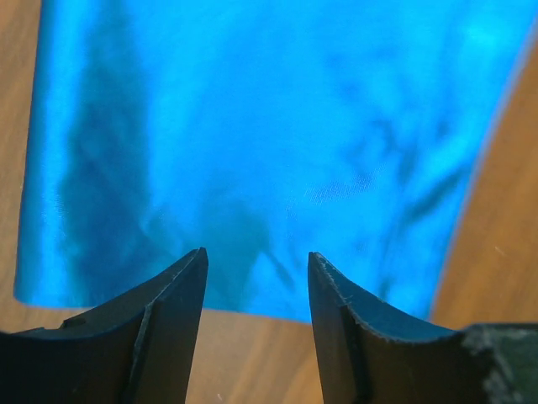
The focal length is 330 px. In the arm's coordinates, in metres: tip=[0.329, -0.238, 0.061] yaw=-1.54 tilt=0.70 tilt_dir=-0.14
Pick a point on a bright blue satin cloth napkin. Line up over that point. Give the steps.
Bright blue satin cloth napkin: pixel (264, 132)
Going straight down, the gripper lands at: (247, 232)
Error right in the picture ≈ 0.010 m
Error up in the picture ≈ 0.059 m
Picture right, in the arm's axes = (cos(yaw), sin(yaw)) = (cos(-1.54), sin(-1.54)) = (0.031, -1.000)
Picture up, in the arm's axes = (-sin(yaw), cos(yaw)) = (1.000, 0.031)
Move = error right × picture right + error up × picture up = 0.010 × (0.031, -1.000) + 0.059 × (1.000, 0.031) = (0.059, -0.008) m
Target = tip + move = (0.329, -0.238) + (0.059, -0.008) = (0.388, -0.246) m
Distance to move = √(0.059² + (-0.008)²) = 0.060 m
Lined up before the move (within 0.02 m)? 0.060 ≥ 0.02, so no
